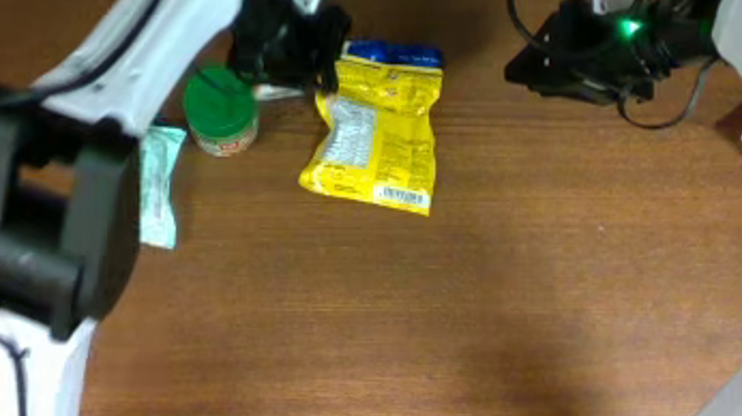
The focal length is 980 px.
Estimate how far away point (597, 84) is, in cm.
76.9
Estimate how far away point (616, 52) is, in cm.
75.3
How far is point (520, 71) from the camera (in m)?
0.840
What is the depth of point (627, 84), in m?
0.784
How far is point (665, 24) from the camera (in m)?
0.719
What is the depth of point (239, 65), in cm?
82.4
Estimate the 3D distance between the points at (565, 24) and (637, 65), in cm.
7.0
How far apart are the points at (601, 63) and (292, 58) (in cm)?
24.3
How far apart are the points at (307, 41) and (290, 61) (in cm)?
2.1
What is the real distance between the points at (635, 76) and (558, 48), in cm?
6.4
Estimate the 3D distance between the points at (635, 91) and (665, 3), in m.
0.091
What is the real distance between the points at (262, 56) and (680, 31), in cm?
31.7
